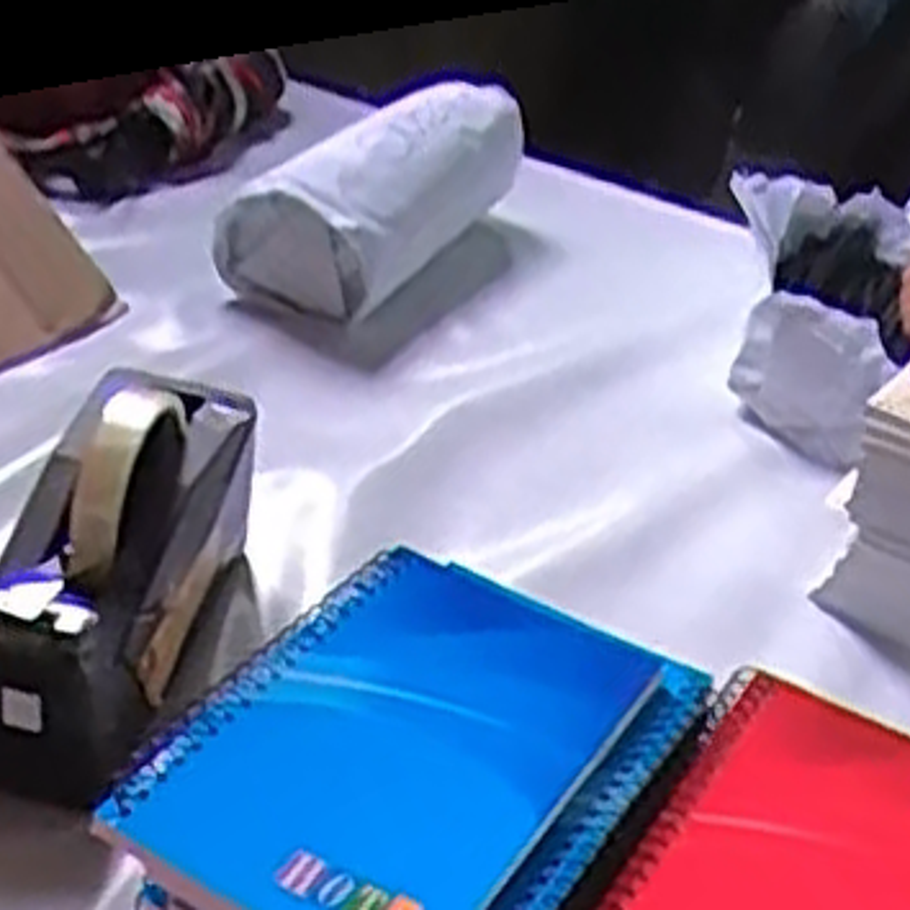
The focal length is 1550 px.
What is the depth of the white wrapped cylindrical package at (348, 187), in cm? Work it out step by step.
Edge pixels: (220, 280), (521, 111)
Real size ≈ 23.7 cm
Size in pixels = sqrt((521 - 220)^2 + (280 - 111)^2) = 345 px
Depth = focal length * real size / size in pixels = 1550 * 23.7 / 345 = 106.5 cm
